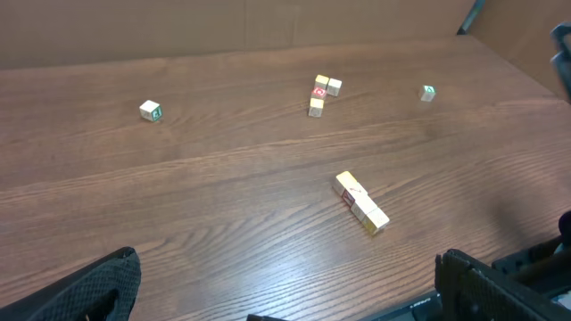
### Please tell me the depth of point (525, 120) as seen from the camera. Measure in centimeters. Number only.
78.5

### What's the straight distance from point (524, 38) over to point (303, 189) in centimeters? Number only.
96.0

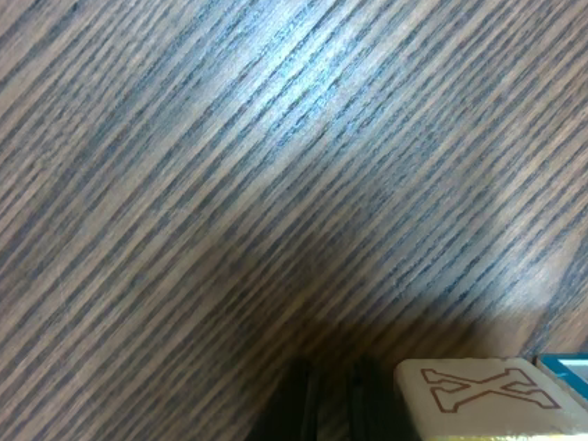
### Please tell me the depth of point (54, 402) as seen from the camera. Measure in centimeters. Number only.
10.2

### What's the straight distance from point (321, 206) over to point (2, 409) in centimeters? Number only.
8.3

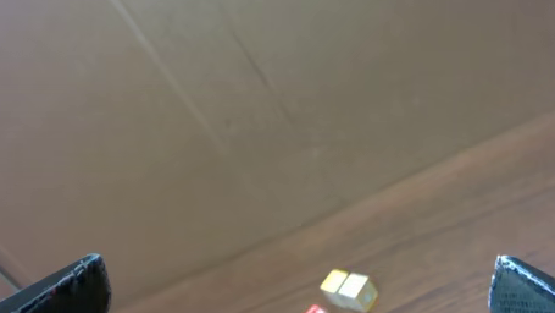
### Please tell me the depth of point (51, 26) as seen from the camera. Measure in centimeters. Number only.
67.6

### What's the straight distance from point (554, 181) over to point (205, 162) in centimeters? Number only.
54.2

